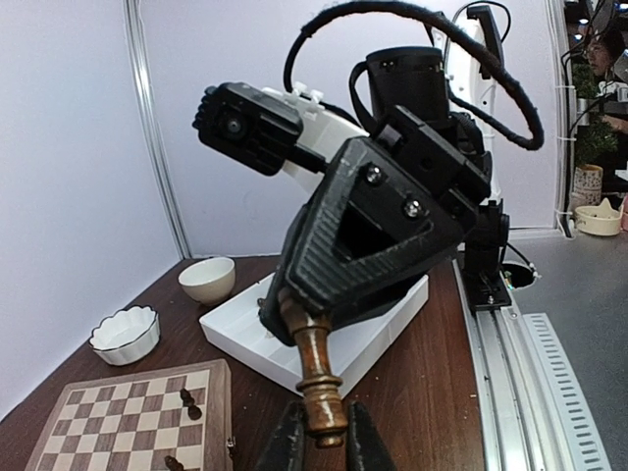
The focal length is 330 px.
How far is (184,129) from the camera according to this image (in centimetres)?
79.7

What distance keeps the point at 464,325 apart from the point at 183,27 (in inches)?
36.09

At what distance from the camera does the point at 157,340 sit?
0.513m

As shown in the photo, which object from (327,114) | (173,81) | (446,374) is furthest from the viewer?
(173,81)

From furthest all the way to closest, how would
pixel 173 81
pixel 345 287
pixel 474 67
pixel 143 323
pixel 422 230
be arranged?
pixel 173 81
pixel 143 323
pixel 474 67
pixel 422 230
pixel 345 287

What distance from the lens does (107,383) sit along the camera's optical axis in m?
0.390

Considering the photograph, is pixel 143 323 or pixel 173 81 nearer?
pixel 143 323

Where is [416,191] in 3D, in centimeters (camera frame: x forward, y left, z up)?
(13.4, -3.9, 2.3)

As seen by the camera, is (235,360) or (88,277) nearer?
(235,360)

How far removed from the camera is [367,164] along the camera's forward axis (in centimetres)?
13.2

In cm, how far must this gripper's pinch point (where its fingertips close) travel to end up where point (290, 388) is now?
31.5

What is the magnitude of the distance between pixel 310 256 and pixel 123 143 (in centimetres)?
84.4

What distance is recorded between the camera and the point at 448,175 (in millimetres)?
139

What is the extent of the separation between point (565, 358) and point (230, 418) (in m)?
0.422

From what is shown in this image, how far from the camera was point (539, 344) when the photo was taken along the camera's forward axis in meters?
0.360

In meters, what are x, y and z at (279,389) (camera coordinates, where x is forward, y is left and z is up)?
(0.392, 0.056, -0.183)

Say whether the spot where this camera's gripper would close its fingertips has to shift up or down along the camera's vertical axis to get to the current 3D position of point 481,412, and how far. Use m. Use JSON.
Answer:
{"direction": "down", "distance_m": 0.127}

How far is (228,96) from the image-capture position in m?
0.149

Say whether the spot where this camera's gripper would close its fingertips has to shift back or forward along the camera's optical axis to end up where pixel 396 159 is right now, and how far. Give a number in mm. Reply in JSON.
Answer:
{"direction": "forward", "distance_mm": 50}

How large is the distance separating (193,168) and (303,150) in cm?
76.9

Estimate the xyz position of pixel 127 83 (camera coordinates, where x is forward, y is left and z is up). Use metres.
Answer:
(0.713, 0.530, 0.436)

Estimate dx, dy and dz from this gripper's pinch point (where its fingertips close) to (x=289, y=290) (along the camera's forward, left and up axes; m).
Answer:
(0.001, 0.011, 0.040)

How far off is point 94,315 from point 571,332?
0.888m

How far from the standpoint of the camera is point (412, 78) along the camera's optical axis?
18.9cm

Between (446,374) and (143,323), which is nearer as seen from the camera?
(446,374)

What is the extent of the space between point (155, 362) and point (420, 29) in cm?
80.5

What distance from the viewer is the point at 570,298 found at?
1.389ft
